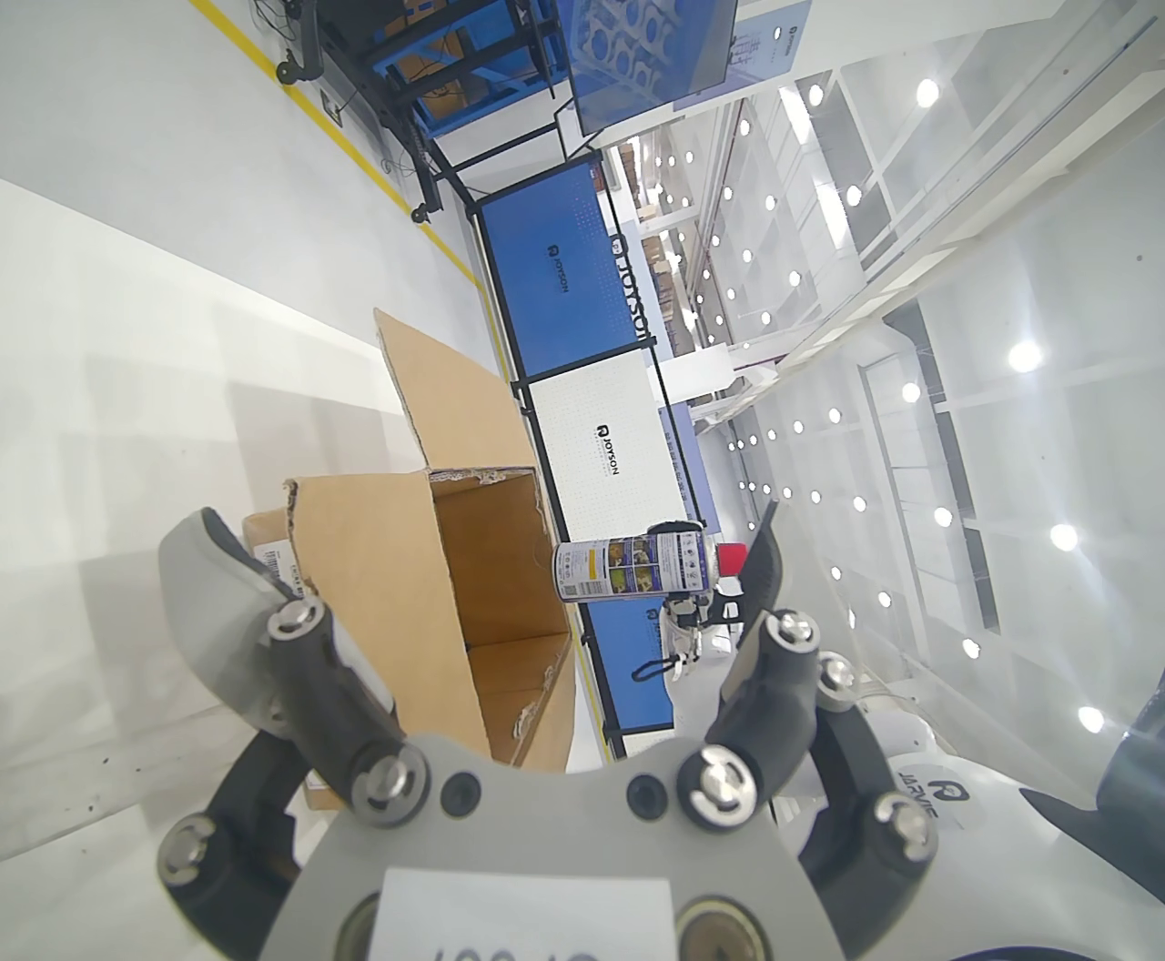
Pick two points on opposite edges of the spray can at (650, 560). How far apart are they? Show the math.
Real size ~ 6.2 cm
Edge pixels: (649, 534), (652, 596)
Size in the image = sqrt((652 - 649)**2 + (596 - 534)**2) = 62 px
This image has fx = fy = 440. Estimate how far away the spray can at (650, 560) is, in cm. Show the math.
Distance = focal length * real size / size in the image = 440 * 6.2 / 62 = 44.0 cm
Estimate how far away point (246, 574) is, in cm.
8.1
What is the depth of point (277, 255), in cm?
131.4
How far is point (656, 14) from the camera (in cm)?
173.5
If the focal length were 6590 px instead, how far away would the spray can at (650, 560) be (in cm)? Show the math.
Distance = focal length * real size / size in the image = 6590 * 6.2 / 62 = 659.0 cm
